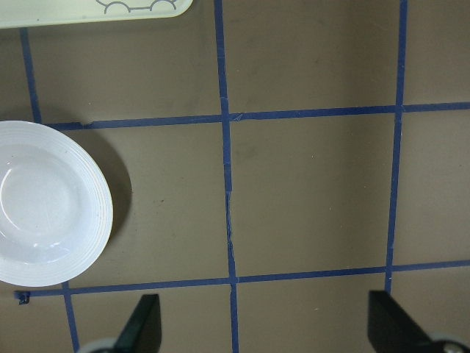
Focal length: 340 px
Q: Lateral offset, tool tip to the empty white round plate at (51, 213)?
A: Best guess: 269 mm left.
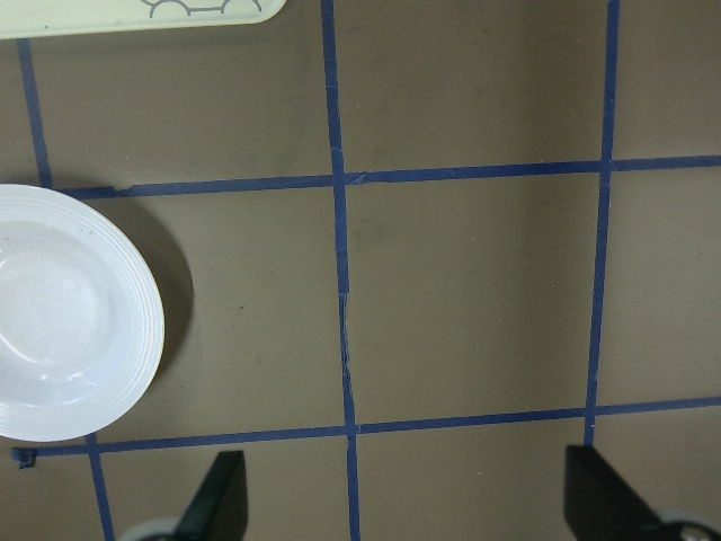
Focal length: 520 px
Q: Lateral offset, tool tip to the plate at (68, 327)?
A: Best guess: 275 mm left.
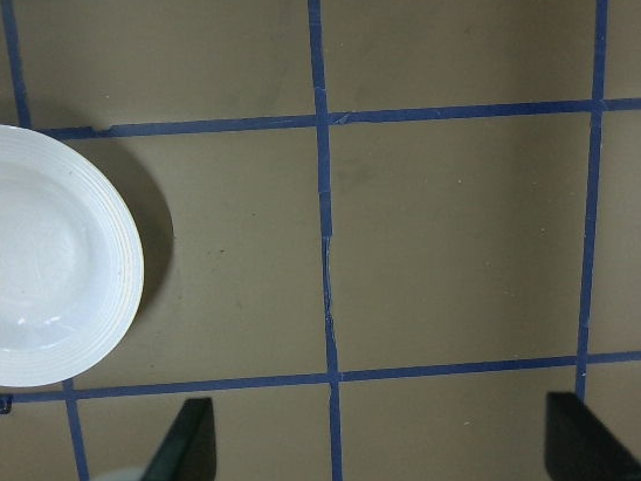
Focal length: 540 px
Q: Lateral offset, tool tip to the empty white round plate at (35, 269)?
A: Best guess: 275 mm left.
